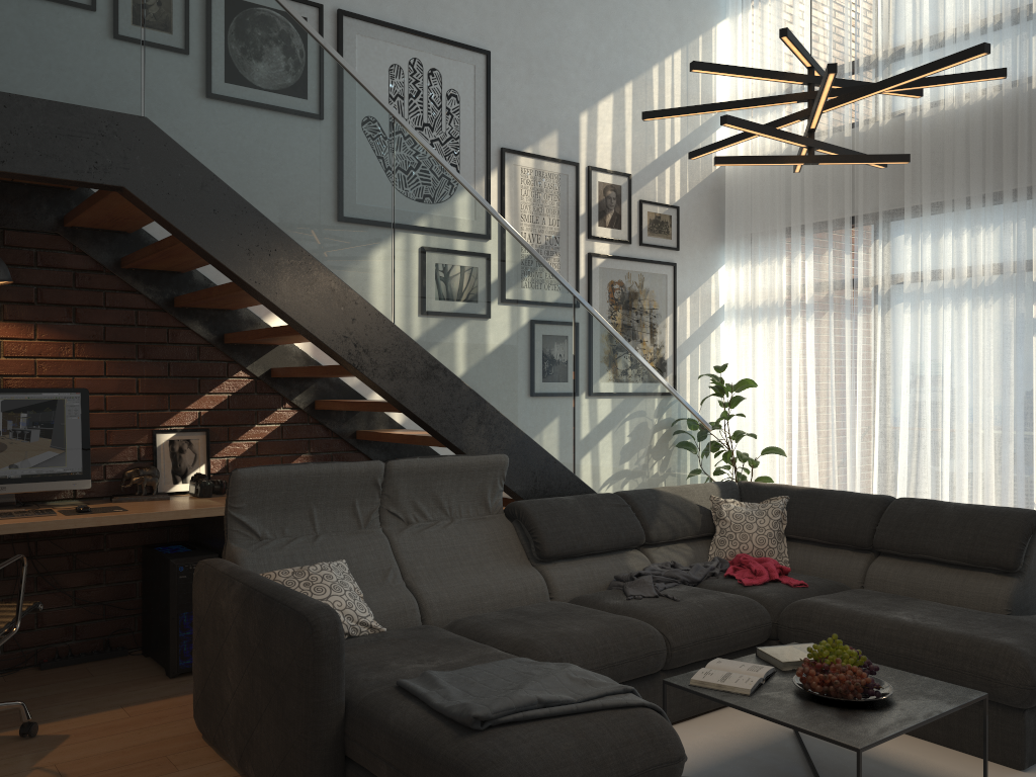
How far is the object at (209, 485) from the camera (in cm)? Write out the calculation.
Edge pixels: (189, 485), (226, 485)
True span: about 18.5 cm
Apparent span = 226 - 189 = 37 px
Focal length: about 900 px
Distance = focal length * true span / apparent span = 900 * 18.5 / 37 = 450.0 cm
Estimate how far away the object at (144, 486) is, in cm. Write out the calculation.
Edge pixels: (111, 499), (169, 496)
True span: about 27.8 cm
Apparent span = sqrt((169 - 111)^2 + (499 - 496)^2) = 58 px
Distance = focal length * true span / apparent span = 900 * 27.8 / 58 = 431.4 cm
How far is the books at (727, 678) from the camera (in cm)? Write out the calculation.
Edge pixels: (690, 684), (775, 669)
True span: about 28.0 cm
Apparent span = sqrt((775 - 690)^2 + (684 - 669)^2) = 86 px
Distance = focal length * true span / apparent span = 900 * 28.0 / 86 = 293.0 cm
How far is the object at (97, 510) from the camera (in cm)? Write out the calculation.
Edge pixels: (58, 511), (124, 508)
True span: about 28.9 cm
Apparent span = sqrt((124 - 58)^2 + (511 - 508)^2) = 66 px
Distance = focal length * true span / apparent span = 900 * 28.9 / 66 = 394.1 cm
